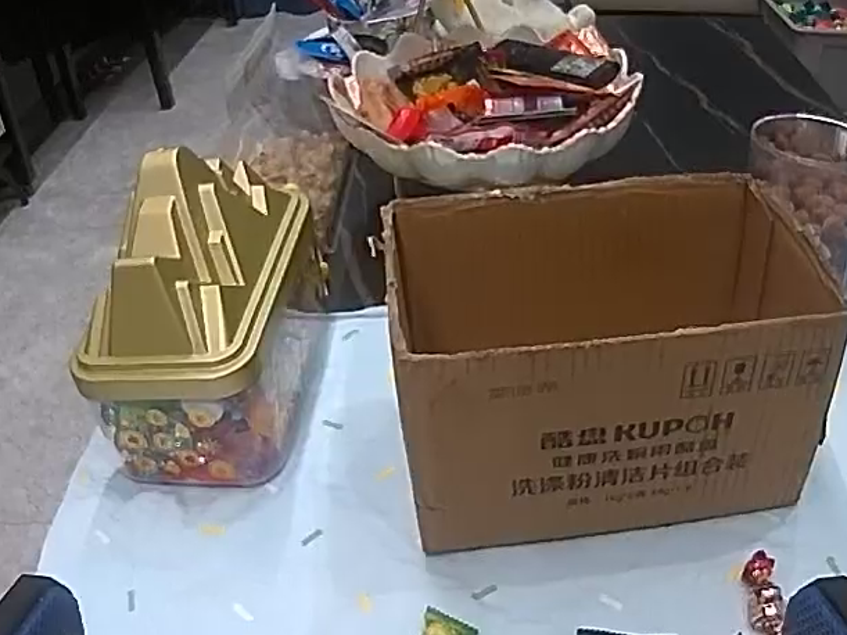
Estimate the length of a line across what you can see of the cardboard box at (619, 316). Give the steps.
Actual span ≈ 20.6 cm
Endpoints: (605, 183), (642, 526)
Span in pixels = √((642 − 605)² + (526 − 183)²) = 345 px
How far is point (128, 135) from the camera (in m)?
2.04
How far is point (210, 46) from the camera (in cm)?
252.8
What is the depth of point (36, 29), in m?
1.84
